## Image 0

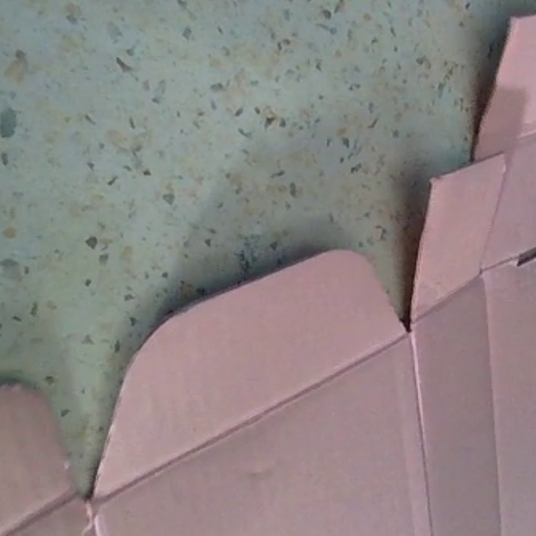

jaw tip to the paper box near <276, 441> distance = 7.9 cm.
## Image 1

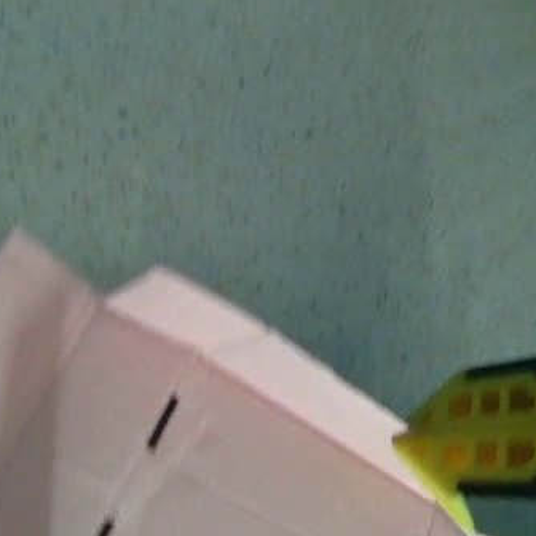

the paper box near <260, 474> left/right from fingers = Right 0.3 cm.
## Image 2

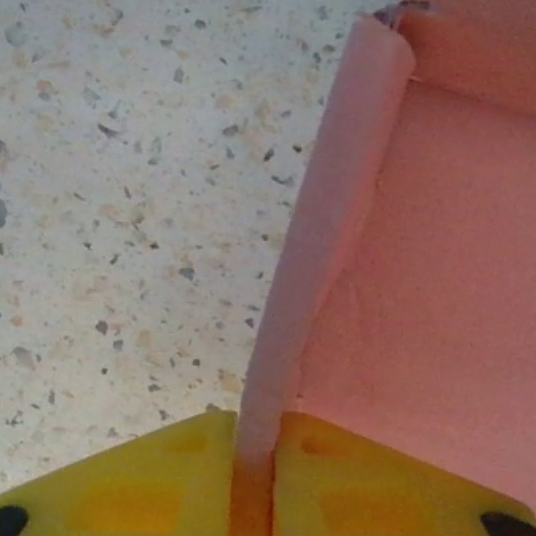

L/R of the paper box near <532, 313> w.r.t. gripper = Right.
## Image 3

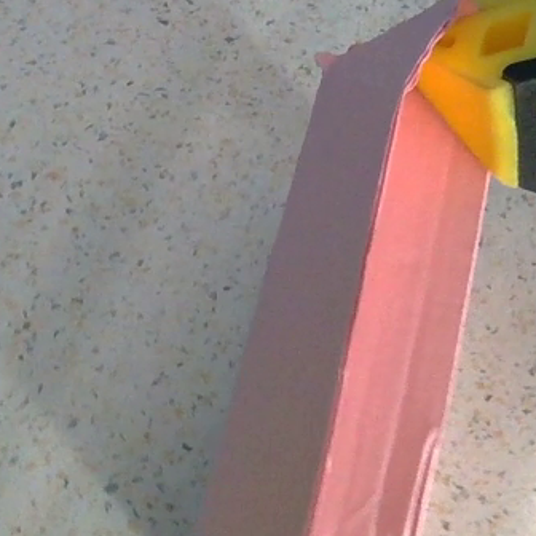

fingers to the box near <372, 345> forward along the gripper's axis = 3.3 cm.
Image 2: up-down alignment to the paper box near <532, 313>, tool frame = Up 0.9 cm.
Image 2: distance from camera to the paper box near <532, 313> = 10.7 cm.
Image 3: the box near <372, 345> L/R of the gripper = Right.
